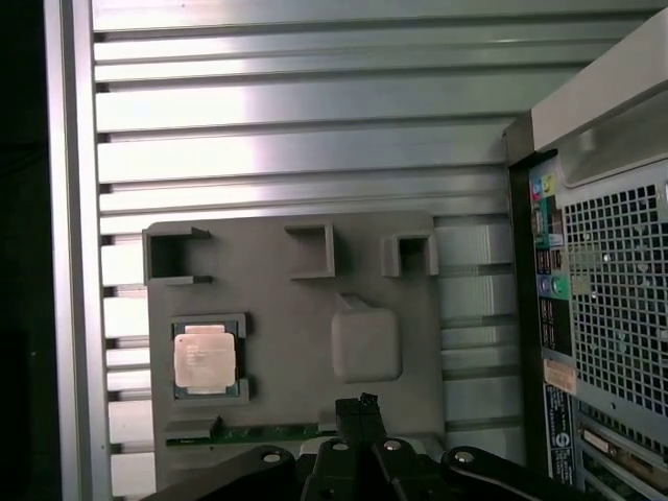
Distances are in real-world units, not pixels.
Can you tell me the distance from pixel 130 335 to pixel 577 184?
329mm

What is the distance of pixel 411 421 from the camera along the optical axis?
0.313m

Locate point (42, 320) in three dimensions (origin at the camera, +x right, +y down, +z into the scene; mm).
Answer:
(-791, 181, 1118)

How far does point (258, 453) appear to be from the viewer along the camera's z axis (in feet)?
0.352

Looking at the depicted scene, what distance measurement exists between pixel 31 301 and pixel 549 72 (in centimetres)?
130.0

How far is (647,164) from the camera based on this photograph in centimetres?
19.6

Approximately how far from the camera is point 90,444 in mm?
314

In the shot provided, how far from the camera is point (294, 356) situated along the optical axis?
31.2 centimetres

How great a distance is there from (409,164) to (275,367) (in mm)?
187

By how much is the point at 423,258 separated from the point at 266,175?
13.5 centimetres

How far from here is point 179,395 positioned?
11.70 inches

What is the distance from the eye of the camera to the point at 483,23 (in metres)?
0.329

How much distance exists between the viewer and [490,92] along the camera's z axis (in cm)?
32.7

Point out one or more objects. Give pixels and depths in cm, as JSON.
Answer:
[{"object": "cpu", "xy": [206, 360], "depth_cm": 29.5}, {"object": "fixture", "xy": [283, 312], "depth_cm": 31.3}]

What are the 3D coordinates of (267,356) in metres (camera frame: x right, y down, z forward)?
(-0.048, 0.076, 0.311)

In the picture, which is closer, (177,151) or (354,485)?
(354,485)

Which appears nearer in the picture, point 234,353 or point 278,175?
point 234,353
